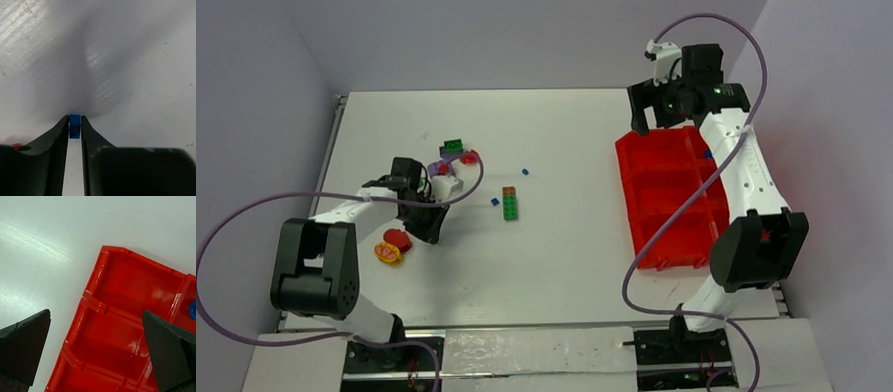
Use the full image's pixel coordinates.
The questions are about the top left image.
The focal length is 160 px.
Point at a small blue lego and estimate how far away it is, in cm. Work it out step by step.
Location: (74, 125)
Edges: (74, 114), (74, 138)
Apparent size = 138 - 114 = 24 px
Actual size ~ 2.1 cm
Depth = focal length * actual size / apparent size = 160 * 2.1 / 24 = 14.0 cm
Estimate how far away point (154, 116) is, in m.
0.159
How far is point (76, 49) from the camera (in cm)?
12.0
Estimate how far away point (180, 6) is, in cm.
11.2
